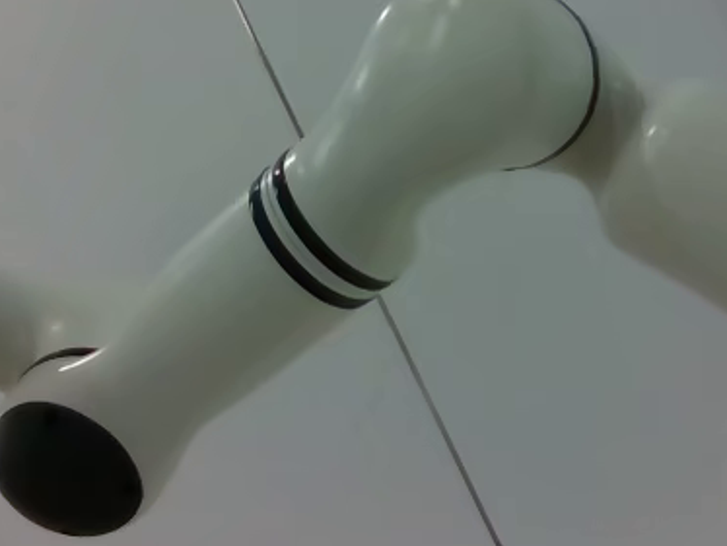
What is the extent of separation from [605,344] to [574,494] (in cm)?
11.4

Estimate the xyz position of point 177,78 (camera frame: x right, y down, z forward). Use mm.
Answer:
(-143, -150, 910)

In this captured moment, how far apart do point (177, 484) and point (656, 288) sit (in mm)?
386

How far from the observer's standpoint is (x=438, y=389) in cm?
87.4

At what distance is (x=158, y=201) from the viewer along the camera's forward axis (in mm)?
887

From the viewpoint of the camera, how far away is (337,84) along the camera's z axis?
91.8 cm

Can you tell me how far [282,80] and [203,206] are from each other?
0.390 ft

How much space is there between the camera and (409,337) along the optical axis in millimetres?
880

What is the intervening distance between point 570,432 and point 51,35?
0.50m

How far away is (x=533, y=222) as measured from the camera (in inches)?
35.64

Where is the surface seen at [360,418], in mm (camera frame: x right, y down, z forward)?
(-2, 107, 865)

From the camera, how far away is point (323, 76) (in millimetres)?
919

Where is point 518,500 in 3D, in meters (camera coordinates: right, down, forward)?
(0.113, 0.166, 0.860)

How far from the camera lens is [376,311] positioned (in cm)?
88.2

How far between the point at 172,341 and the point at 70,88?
20.35 inches

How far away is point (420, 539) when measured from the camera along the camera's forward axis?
849 mm

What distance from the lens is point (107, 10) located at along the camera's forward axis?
36.16 inches

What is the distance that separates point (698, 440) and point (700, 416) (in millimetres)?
17
